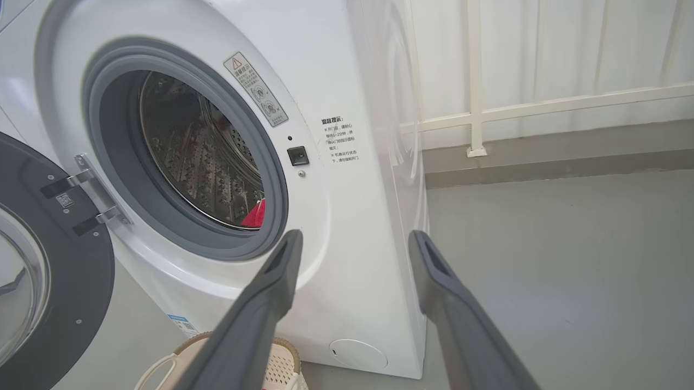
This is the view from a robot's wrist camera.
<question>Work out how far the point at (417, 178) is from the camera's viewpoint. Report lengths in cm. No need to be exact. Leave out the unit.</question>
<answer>50</answer>
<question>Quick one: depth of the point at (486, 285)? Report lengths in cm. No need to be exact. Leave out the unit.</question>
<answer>59</answer>
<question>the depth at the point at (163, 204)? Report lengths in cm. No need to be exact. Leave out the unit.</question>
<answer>46</answer>
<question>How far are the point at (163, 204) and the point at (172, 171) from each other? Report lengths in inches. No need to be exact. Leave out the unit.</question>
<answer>3</answer>
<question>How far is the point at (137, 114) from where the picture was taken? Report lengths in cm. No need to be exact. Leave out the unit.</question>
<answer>41</answer>
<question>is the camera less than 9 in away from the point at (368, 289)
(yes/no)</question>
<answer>no</answer>
